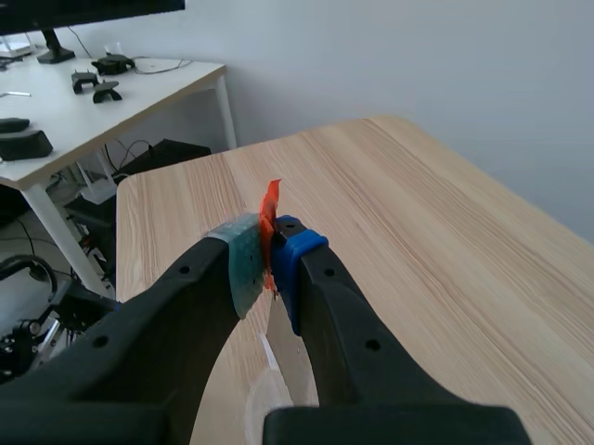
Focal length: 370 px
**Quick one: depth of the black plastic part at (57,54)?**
Approx. 136.4cm.

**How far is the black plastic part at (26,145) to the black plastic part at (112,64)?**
Approx. 51.3cm.

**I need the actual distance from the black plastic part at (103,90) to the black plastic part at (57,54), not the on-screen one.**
Approx. 61.1cm.

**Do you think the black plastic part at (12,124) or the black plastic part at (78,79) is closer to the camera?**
The black plastic part at (12,124).

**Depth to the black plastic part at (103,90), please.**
Approx. 98.5cm.

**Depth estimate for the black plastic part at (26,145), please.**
Approx. 76.8cm.

